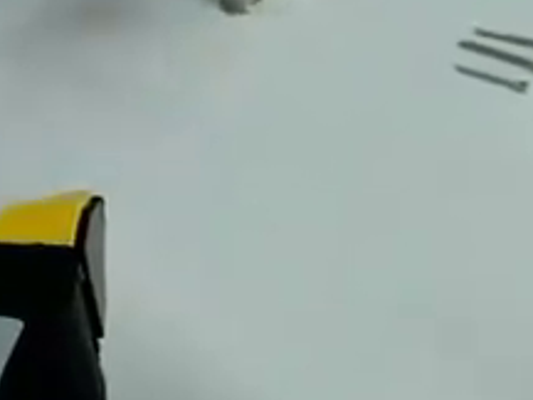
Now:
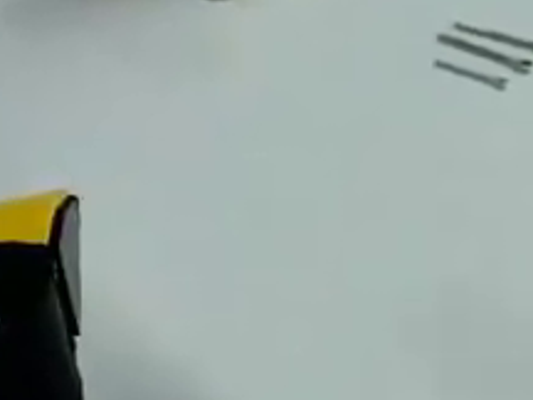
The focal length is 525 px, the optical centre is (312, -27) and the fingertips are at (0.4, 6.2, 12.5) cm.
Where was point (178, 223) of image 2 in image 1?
[202, 235]
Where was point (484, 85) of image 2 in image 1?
[505, 88]
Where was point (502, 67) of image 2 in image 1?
[522, 70]
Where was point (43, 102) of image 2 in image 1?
[61, 124]
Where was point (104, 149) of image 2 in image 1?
[125, 168]
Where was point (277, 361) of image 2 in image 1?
[305, 363]
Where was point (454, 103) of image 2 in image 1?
[473, 110]
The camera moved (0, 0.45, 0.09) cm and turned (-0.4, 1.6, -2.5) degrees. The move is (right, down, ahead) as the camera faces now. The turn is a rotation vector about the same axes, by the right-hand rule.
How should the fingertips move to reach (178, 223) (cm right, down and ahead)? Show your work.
Same point in image 1: (202, 235)
Lens distortion: too large to triangulate
Depth by eye ≈ 18.5 cm
Right of the camera ≈ -5.3 cm
Down from the camera ≈ 9.8 cm
Offset = (right, down, depth) − fingertips = (-5.3, 9.8, 18.5) − (0.4, 6.2, 12.5) = (-5.7, 3.6, 6.0) cm
Would the fingertips close on that exact spot? no
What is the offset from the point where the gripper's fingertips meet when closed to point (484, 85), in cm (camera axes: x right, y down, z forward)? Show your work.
Same point in image 1: (505, 88)
Lens distortion: too large to triangulate
Depth by eye ≈ 23.9 cm
Right of the camera ≈ 8.3 cm
Down from the camera ≈ 5.3 cm
Offset = (right, down, depth) − fingertips = (8.3, 5.3, 23.9) − (0.4, 6.2, 12.5) = (7.9, -0.9, 11.4) cm
Would the fingertips close on that exact spot? no
